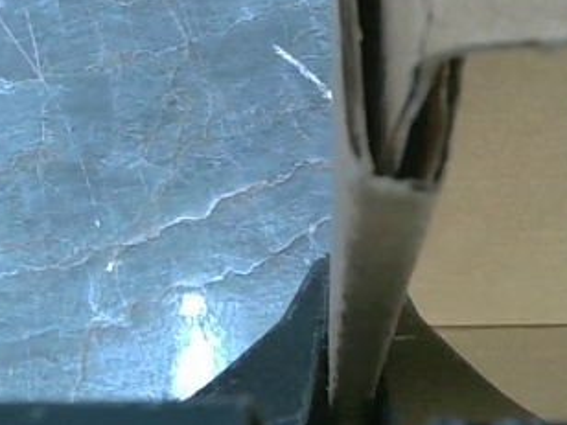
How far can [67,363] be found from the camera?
0.229m

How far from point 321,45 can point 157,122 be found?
0.191 feet

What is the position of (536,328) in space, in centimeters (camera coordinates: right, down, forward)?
(7.6, 3.5, 21.1)

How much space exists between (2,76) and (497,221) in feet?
0.543

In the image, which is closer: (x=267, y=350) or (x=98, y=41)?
(x=267, y=350)

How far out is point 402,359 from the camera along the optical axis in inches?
3.58

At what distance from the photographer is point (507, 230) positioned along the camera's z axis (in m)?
0.168

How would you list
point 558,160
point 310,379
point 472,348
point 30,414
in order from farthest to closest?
1. point 472,348
2. point 558,160
3. point 310,379
4. point 30,414

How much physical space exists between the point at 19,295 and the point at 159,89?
77 mm

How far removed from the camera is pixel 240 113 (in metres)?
0.234

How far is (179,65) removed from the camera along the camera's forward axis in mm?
237

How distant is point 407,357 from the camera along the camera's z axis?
92 millimetres

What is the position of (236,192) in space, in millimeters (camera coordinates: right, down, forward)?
(-14, -6, 231)

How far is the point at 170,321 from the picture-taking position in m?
0.228

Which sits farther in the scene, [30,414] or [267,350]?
[267,350]

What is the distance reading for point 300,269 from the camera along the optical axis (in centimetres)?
22.6

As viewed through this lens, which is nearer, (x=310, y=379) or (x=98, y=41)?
(x=310, y=379)

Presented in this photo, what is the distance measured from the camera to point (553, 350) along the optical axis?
0.209 metres

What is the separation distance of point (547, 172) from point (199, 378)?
12.6 cm

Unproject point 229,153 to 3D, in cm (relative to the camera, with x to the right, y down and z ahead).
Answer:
(-1.7, -1.9, 23.2)

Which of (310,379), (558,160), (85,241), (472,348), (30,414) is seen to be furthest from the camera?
(85,241)

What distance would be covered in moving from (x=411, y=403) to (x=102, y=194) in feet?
0.572

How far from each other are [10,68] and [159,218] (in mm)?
69
